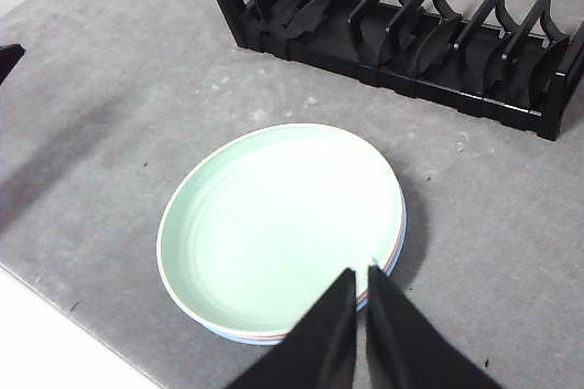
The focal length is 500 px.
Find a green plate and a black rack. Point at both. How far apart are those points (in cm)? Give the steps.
Green plate: at (295, 204), depth: about 44.7 cm
Black rack: at (506, 73), depth: about 43.4 cm
Gap across the image: about 21.9 cm
Depth gap = 44.7 - 43.4 = 1.3 cm
Straight-line distance = sqrt(gap across the image^2 + depth gap^2) = sqrt(21.9^2 + 1.3^2) = 21.9 cm
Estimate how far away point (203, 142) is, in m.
0.536
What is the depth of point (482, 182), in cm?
43.8
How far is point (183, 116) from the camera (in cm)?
56.9
